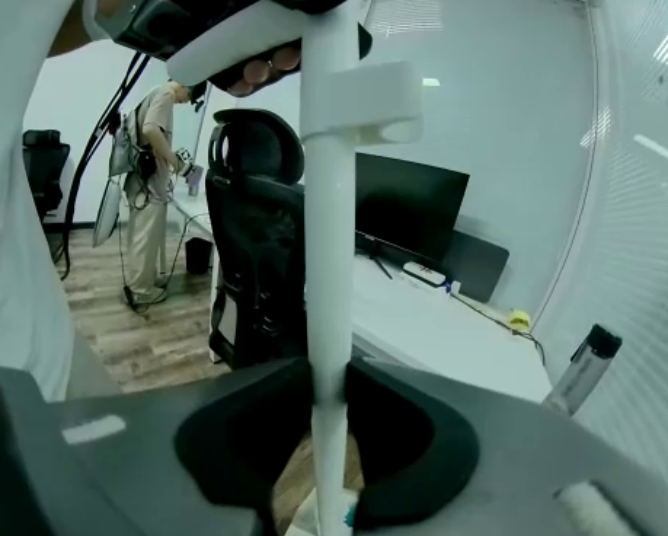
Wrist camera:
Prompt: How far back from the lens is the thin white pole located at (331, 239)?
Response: 91mm

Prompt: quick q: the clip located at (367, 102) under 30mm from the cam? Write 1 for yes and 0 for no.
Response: 0

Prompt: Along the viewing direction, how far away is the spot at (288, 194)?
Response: 405mm

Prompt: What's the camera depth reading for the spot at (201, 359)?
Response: 1115mm

